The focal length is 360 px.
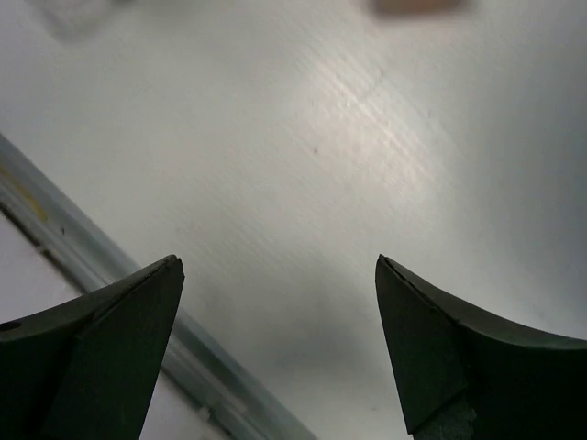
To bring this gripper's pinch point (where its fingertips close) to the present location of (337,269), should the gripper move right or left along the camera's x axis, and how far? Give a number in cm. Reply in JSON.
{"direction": "right", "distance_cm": 3.3}

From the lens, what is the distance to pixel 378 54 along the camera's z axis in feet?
0.707

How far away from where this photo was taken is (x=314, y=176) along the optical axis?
0.729 feet

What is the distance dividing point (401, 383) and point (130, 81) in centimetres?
22.8

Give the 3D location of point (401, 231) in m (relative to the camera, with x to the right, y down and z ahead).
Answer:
(0.066, 0.004, 0.221)

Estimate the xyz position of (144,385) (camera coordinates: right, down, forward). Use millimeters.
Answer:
(-47, 51, 113)

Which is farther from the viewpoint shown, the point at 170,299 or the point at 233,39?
the point at 233,39

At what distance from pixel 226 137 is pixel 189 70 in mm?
48

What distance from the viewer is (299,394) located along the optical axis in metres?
0.231

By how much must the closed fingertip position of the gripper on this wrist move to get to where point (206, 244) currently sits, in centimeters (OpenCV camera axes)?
(-4.9, -0.5, 8.0)

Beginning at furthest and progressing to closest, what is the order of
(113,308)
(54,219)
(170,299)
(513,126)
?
(54,219) > (513,126) > (170,299) > (113,308)

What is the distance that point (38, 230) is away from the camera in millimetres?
235

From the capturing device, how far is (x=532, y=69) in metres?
0.210

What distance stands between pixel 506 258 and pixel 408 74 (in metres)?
0.126

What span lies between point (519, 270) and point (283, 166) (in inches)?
6.22

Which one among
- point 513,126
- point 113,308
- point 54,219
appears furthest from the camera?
point 54,219

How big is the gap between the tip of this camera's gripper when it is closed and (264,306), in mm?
88

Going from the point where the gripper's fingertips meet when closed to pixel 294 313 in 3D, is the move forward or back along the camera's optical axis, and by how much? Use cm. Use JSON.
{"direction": "forward", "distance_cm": 7.9}

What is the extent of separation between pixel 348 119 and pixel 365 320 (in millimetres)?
125

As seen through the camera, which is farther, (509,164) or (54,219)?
(54,219)

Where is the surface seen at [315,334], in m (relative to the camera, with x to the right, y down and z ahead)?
(0.013, 0.069, 0.228)

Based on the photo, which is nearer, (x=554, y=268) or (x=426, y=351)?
(x=426, y=351)

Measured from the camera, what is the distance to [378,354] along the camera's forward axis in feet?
0.742

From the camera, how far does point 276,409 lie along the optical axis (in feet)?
0.763

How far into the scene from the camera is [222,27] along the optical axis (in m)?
0.221

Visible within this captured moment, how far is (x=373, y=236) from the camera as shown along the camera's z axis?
22.2 centimetres

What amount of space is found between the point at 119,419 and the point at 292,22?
0.219m
